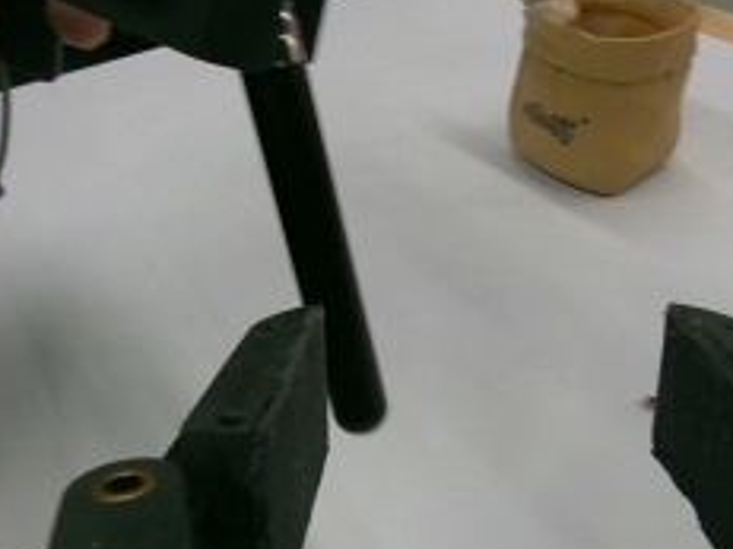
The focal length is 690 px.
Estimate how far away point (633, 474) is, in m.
0.220
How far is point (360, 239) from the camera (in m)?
0.319
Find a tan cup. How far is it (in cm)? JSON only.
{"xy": [594, 103], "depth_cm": 30.4}
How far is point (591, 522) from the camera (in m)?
0.209
